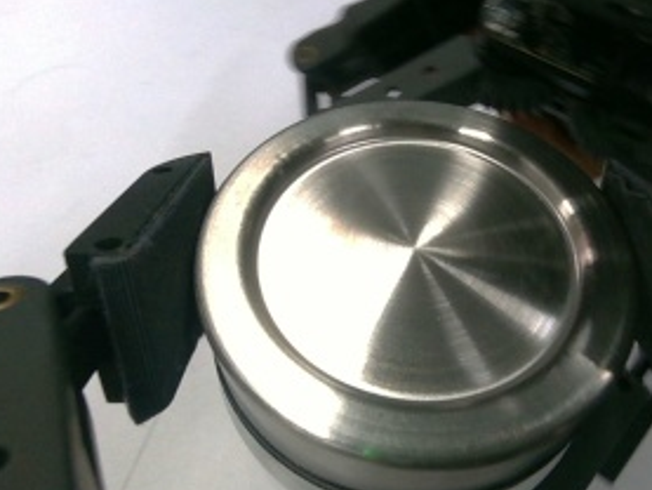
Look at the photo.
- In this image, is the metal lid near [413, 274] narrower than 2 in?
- no
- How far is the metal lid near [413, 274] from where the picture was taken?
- roughly 3.1 in
